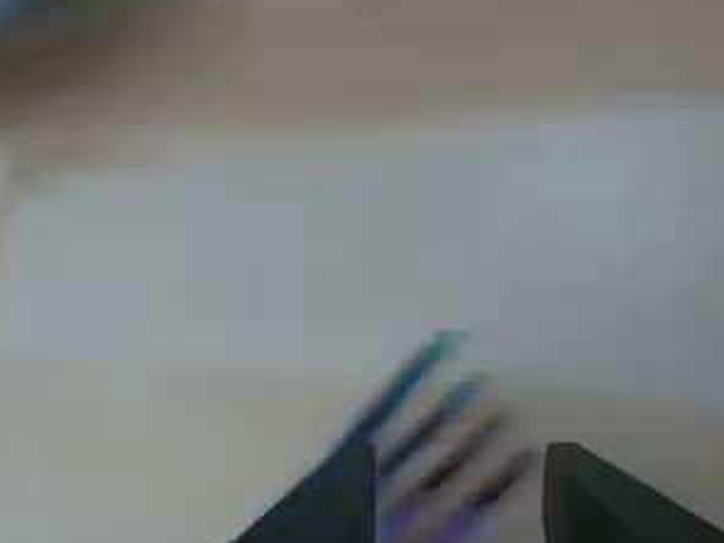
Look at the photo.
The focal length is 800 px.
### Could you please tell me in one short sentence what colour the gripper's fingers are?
The gripper's fingers are black or very dark grey.

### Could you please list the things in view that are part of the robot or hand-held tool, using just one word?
Gripper

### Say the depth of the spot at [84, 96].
Approximately 18.2 cm.

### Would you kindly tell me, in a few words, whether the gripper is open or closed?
Partly open

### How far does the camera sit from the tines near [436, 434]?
Approximately 13.2 cm.

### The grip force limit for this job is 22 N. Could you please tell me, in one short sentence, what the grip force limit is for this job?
The grip force limit for this job is 22 N.

